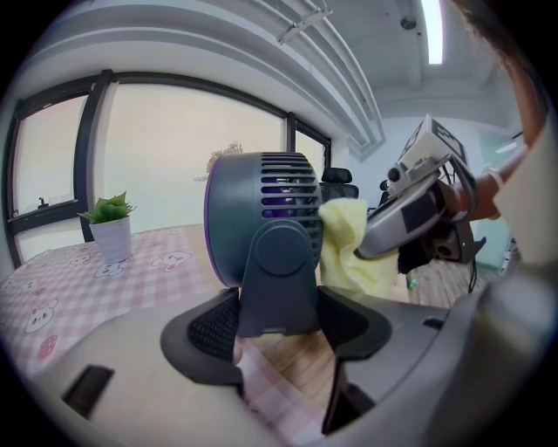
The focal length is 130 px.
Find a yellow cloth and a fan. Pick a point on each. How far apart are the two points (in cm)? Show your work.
Yellow cloth: at (343, 216), depth: about 7.3 cm
Fan: at (262, 223), depth: about 5.9 cm
Offset across the image: about 4.6 cm
Depth offset = 7.3 - 5.9 = 1.4 cm
Distance = sqrt(offset across the image^2 + depth offset^2) = sqrt(4.6^2 + 1.4^2) = 4.8 cm
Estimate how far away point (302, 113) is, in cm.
120.4
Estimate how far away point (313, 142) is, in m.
1.620
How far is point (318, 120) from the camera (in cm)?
132.3
